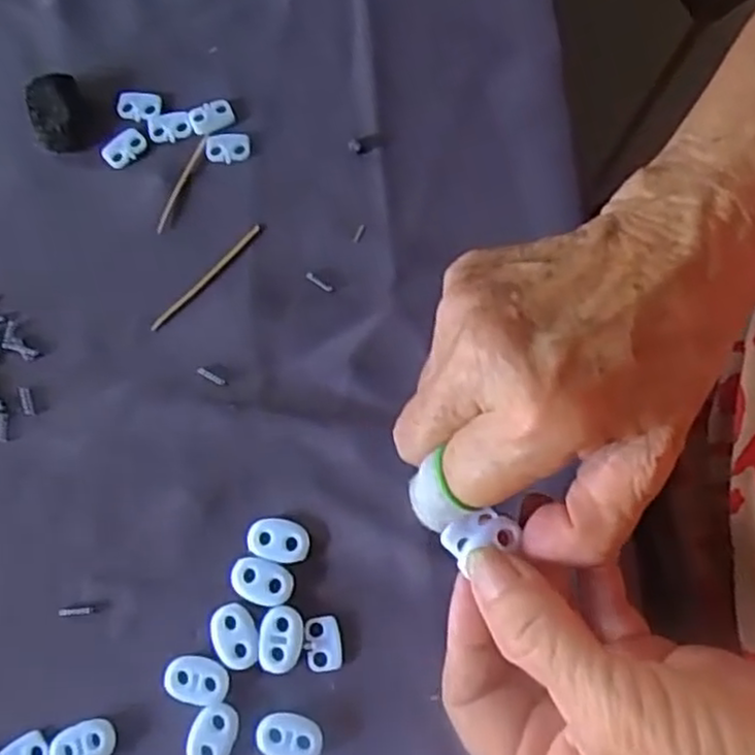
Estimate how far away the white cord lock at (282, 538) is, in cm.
27.7
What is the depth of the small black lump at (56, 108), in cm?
32.0
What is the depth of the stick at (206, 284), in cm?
30.5
